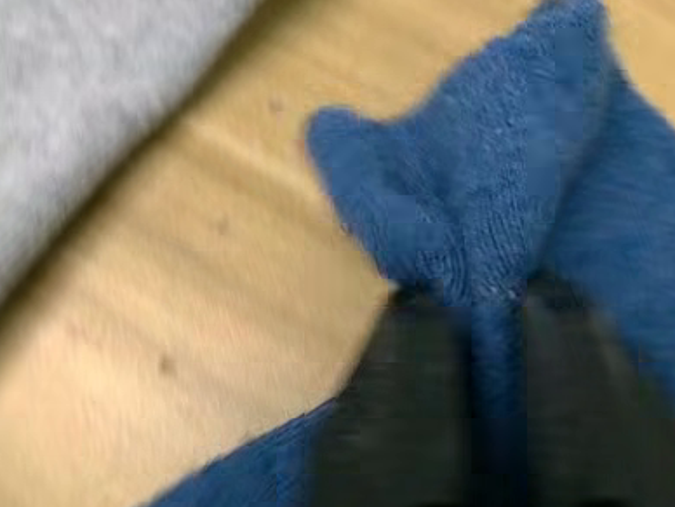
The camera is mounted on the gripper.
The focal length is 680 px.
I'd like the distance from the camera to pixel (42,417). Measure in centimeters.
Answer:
Pixel (42,417) sits about 11.3 cm away.
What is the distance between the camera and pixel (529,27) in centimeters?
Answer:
Pixel (529,27) sits about 10.6 cm away.
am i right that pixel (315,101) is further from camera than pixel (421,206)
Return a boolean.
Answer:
true
